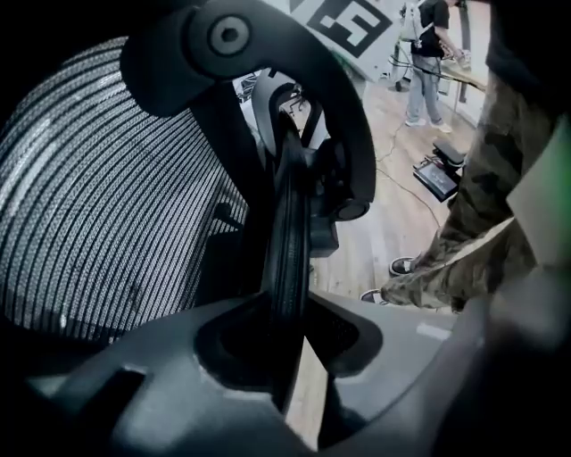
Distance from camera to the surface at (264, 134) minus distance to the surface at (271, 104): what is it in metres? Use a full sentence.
Along the depth axis, the surface at (264, 134) lies beyond the surface at (271, 104) by 0.024 meters.

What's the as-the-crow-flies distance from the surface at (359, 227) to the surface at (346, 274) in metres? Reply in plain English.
Straight-line distance, the surface at (359, 227) to the surface at (346, 274): 0.331 meters.

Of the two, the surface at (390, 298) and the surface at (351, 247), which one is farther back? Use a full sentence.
Measured from the camera, the farther of the surface at (390, 298) and the surface at (351, 247) is the surface at (351, 247).

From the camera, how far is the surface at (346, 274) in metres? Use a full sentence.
The distance between the lens and the surface at (346, 274) is 0.769 meters.

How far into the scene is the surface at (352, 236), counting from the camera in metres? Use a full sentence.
The surface at (352, 236) appears at a camera distance of 0.849 meters.

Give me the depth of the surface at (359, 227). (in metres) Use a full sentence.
Relative to the camera, the surface at (359, 227) sits at a depth of 0.856 meters.

